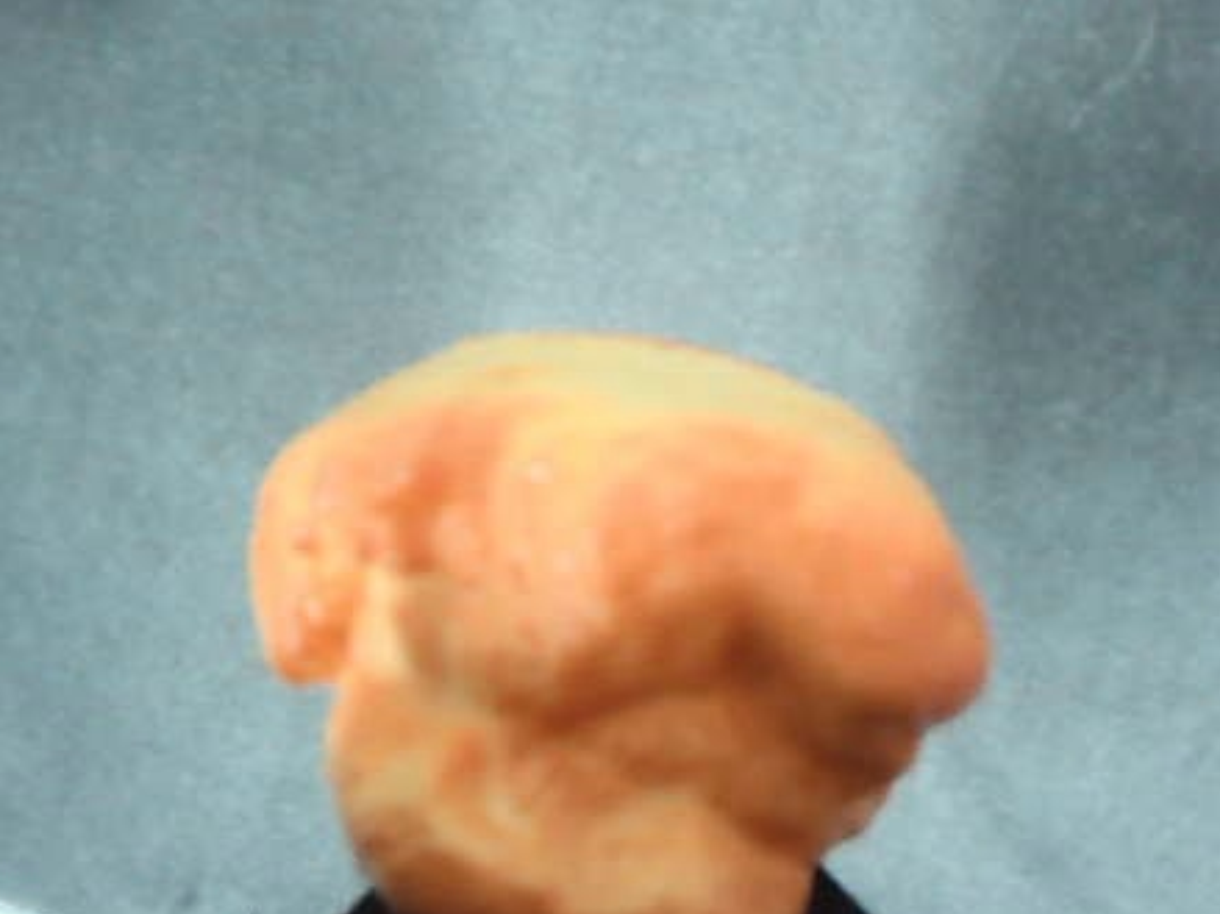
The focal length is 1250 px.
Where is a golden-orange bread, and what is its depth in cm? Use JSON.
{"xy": [640, 615], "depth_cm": 7.2}
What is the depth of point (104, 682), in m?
0.293
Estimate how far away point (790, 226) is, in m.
0.254
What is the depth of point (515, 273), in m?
0.267
